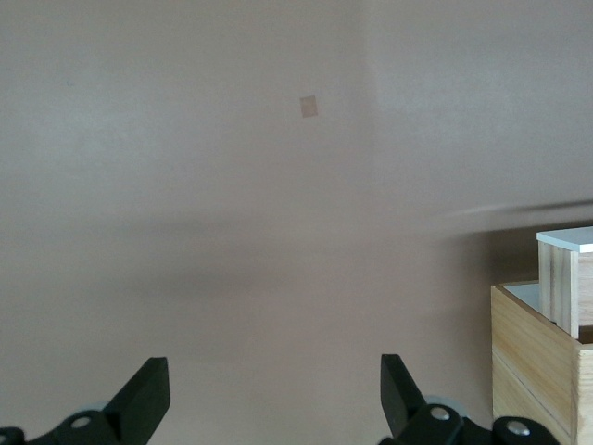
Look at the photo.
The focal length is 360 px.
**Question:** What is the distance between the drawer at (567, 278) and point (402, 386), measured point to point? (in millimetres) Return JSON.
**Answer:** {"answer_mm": 398}

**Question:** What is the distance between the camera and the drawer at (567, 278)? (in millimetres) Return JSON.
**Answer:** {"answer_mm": 410}

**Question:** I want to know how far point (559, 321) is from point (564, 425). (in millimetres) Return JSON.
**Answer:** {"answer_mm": 119}

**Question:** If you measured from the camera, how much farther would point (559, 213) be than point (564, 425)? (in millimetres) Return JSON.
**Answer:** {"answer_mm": 135}

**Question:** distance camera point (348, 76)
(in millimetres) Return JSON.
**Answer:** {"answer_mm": 533}

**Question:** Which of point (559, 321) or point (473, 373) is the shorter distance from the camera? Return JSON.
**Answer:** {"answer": "point (559, 321)"}

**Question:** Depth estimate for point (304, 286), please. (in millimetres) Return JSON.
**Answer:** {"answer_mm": 599}

